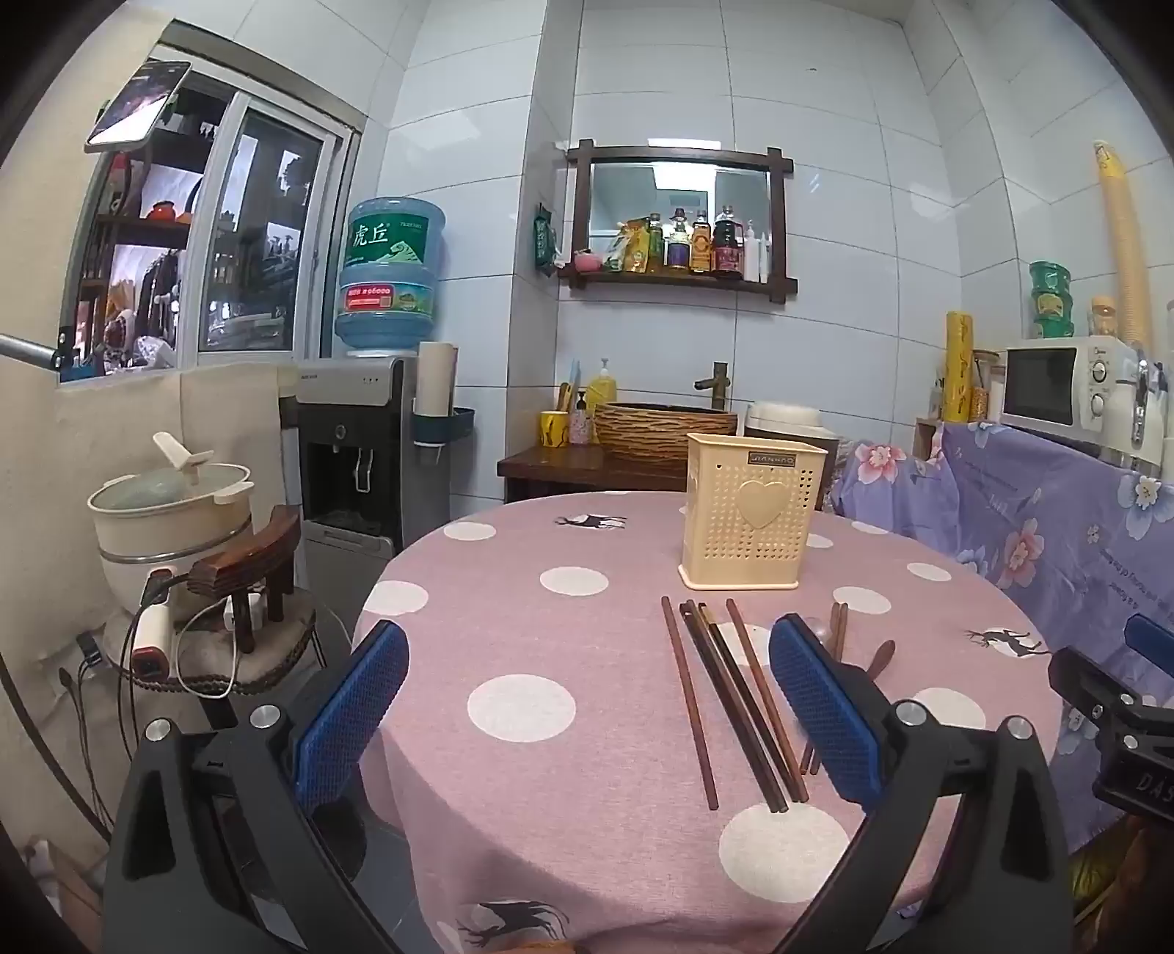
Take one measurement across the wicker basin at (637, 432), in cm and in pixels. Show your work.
True size ~ 13.7 cm
Opposite edges: (662, 462), (667, 405)
Size in pixels = sqrt((667 - 662)**2 + (462 - 405)**2) = 57 px
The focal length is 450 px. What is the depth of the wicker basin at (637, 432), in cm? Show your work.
Depth = focal length * true size / size in pixels = 450 * 13.7 / 57 = 108.2 cm
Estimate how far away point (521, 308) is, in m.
1.146
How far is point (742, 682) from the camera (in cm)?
29.8
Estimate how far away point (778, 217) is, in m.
1.190
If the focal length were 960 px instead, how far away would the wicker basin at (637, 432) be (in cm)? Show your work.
Depth = focal length * true size / size in pixels = 960 * 13.7 / 57 = 230.7 cm
